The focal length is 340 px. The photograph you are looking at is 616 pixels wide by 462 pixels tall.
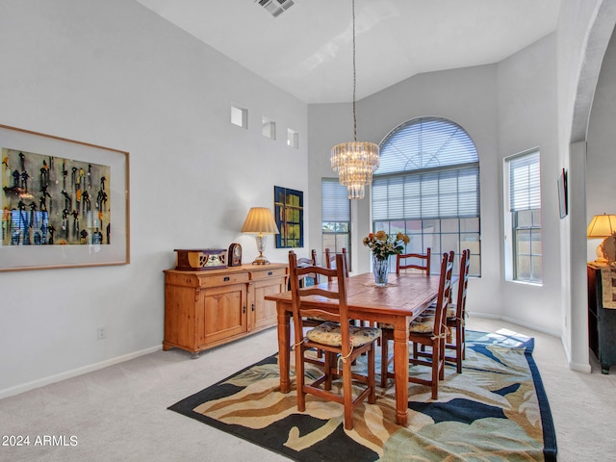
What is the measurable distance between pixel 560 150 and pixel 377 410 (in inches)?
142

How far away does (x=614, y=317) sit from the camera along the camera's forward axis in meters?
2.96

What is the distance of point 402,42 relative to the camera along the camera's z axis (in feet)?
15.3

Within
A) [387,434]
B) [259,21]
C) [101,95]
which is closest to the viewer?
[387,434]

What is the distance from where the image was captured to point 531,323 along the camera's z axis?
4.45 meters

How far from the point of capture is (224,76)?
4539mm

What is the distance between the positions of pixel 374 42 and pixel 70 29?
11.6ft

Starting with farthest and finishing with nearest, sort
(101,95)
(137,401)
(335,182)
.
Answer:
(335,182)
(101,95)
(137,401)

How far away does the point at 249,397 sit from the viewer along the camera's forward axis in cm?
255

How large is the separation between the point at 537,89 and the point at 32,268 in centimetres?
588

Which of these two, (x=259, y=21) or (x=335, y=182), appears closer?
(x=259, y=21)

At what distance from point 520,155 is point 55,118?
5.41 meters

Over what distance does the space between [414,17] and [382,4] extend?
1.65 ft

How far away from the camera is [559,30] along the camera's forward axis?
378 cm

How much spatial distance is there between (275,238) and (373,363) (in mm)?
3300

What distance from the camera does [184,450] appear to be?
6.33 feet

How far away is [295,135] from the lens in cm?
596

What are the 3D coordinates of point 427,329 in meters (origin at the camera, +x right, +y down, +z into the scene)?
(0.90, 0.74, 2.54)

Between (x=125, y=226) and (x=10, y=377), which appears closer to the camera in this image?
(x=10, y=377)

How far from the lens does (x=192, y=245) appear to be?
406 centimetres

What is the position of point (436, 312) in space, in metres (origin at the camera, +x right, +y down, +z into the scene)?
(0.94, 0.60, 2.49)

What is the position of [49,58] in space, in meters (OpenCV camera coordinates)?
(-2.19, -1.46, 2.87)

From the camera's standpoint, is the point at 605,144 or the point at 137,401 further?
the point at 605,144
